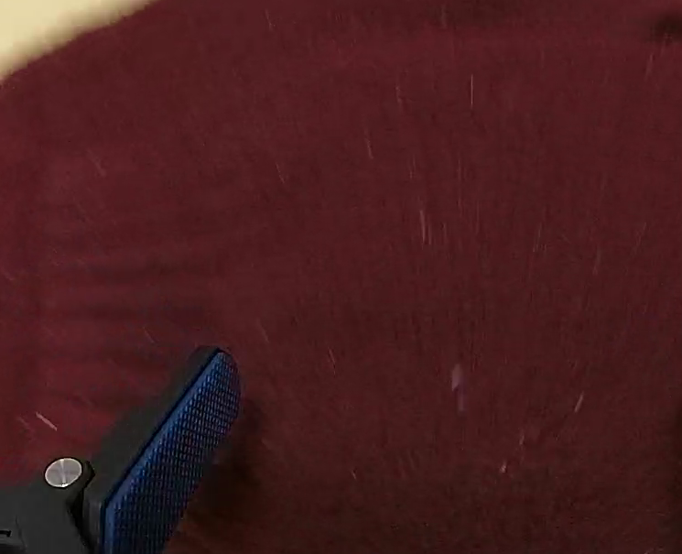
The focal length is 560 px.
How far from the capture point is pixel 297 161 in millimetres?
165

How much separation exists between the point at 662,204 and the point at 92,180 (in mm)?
179

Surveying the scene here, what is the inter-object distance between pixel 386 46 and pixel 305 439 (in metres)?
0.119

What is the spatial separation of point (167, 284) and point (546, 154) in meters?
0.118

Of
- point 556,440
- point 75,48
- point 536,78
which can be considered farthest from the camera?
point 75,48

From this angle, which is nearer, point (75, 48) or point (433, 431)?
point (433, 431)

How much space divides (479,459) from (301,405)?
0.048m

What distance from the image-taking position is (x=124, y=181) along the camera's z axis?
172 millimetres

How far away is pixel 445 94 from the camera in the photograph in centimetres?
16.2

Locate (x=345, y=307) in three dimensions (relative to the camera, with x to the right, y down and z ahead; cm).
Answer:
(0.1, 0.8, 15.2)

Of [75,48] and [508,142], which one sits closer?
[508,142]

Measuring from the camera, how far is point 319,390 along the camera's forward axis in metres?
0.148

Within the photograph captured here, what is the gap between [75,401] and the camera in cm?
15.8

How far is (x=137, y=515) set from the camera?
0.083 m

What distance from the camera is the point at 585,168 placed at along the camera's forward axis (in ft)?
0.496

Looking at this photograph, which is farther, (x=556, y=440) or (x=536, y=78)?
(x=536, y=78)

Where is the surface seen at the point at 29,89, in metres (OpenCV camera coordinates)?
(-0.125, -0.065, 0.188)

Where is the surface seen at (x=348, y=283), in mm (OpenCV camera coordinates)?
(2, 2, 154)

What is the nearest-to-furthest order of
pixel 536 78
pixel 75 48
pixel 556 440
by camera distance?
pixel 556 440
pixel 536 78
pixel 75 48

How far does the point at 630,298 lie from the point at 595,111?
60 millimetres

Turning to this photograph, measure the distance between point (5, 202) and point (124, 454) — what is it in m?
0.135

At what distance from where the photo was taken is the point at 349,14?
0.557 ft

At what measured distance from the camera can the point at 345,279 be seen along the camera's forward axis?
0.154 meters
